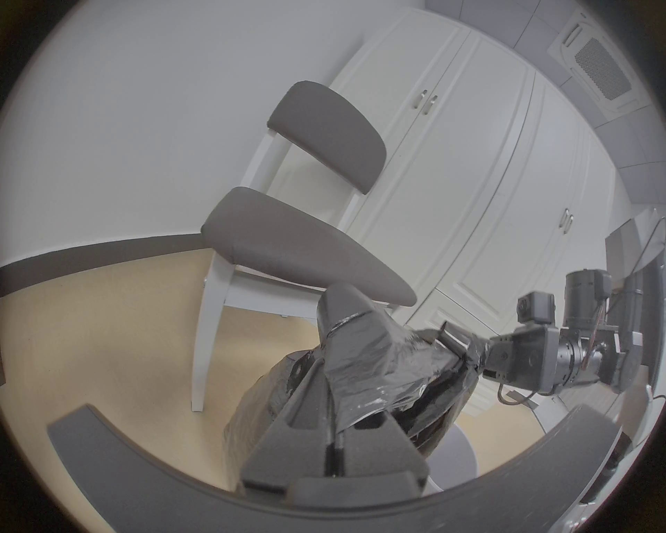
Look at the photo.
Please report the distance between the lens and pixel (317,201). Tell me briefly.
Pixel (317,201) is at a depth of 68.0 centimeters.
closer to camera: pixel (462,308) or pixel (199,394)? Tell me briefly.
In the comparison between pixel (462,308) and pixel (199,394), the closer to the camera is pixel (199,394).
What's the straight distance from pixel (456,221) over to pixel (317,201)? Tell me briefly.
In the real scene, pixel (456,221) and pixel (317,201) are separated by 53.2 centimeters, point to point.
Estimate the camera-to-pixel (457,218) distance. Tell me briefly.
The distance from the camera to pixel (457,218) is 56.6 centimeters.
